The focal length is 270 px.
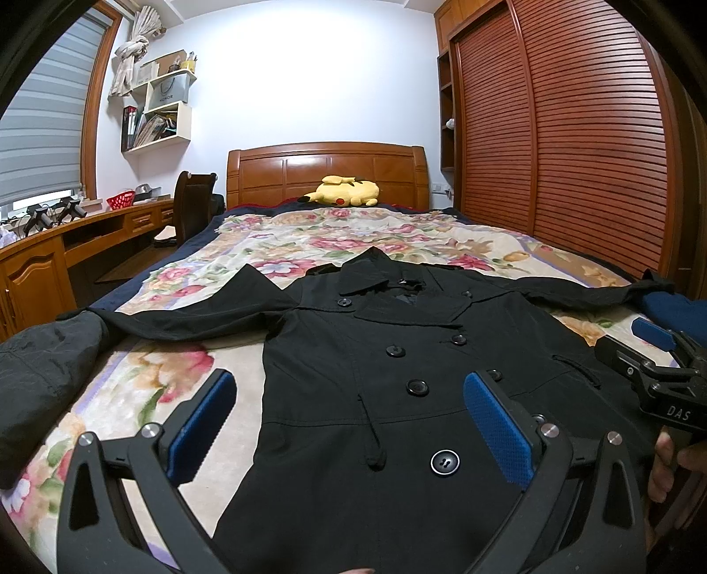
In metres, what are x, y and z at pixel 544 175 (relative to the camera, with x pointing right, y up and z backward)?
(0.818, 0.499, -0.859)

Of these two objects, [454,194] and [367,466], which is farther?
[454,194]

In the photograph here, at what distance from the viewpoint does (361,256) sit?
2.168ft

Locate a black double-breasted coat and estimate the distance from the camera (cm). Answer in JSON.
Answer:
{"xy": [398, 352], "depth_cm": 33.1}

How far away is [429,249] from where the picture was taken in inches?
34.19

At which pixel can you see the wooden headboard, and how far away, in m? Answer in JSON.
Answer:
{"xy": [327, 171], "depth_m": 1.747}

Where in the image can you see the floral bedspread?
(308,238)

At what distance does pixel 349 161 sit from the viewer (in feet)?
5.769

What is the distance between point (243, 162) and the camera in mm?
1659

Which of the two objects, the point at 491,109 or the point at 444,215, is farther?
the point at 444,215

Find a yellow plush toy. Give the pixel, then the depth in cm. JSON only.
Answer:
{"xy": [343, 190], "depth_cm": 160.2}

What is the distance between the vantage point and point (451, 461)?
6.81 inches

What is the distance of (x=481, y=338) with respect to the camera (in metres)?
0.354

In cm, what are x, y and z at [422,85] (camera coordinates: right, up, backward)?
(57.0, 166.5, -164.9)

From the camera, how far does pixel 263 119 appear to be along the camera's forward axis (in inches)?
63.58

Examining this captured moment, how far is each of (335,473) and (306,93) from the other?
2.169 metres

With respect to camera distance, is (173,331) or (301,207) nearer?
(173,331)

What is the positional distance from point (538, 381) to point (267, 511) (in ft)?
0.972

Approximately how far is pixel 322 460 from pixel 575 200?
1.129 meters

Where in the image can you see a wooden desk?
[65, 246]

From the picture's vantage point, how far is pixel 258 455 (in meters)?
0.184

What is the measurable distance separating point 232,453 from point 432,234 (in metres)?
1.098
